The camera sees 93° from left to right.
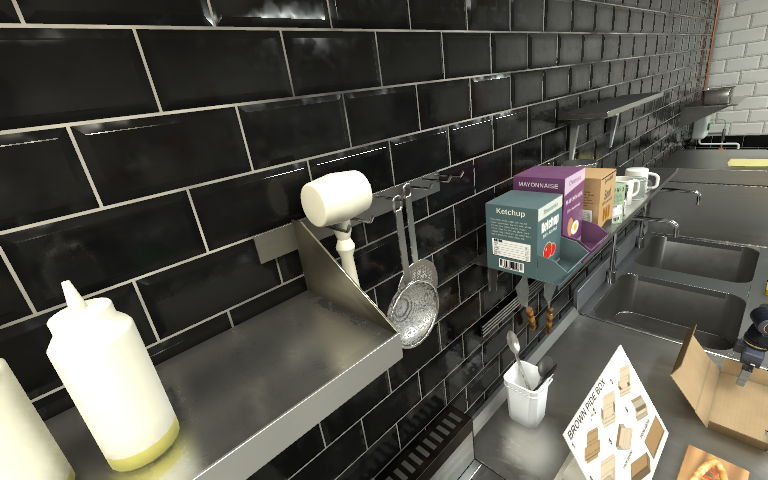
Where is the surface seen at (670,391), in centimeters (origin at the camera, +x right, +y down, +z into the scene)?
(98.6, 52.1, 126.3)

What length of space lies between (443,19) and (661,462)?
1323mm

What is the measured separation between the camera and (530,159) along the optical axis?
121.2 cm

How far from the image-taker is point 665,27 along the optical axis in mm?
2016

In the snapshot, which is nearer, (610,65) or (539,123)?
(539,123)

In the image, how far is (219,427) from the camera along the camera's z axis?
408 mm

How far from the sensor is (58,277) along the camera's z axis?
443 mm

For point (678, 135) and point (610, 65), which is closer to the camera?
point (610, 65)

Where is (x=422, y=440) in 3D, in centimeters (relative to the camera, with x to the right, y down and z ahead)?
(10.7, 55.9, 102.3)

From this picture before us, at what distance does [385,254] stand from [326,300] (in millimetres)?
219

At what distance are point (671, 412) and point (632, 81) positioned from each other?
1.50 meters

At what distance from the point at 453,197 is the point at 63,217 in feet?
2.53

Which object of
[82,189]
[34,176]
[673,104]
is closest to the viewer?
[34,176]

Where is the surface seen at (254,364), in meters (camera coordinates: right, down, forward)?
(-0.178, 0.171, 0.504)

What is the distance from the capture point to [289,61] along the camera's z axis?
596 mm

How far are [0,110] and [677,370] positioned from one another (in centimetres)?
165.8

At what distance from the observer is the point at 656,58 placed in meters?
2.00

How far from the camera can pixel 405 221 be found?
33.37 inches

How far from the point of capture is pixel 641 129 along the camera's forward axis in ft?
6.70

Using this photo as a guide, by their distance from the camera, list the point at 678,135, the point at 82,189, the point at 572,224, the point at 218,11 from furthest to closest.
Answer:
the point at 678,135 > the point at 572,224 > the point at 218,11 > the point at 82,189

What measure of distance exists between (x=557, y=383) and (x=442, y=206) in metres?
0.90

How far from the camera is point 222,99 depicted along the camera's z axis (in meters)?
0.54

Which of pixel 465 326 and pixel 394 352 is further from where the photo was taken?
pixel 465 326
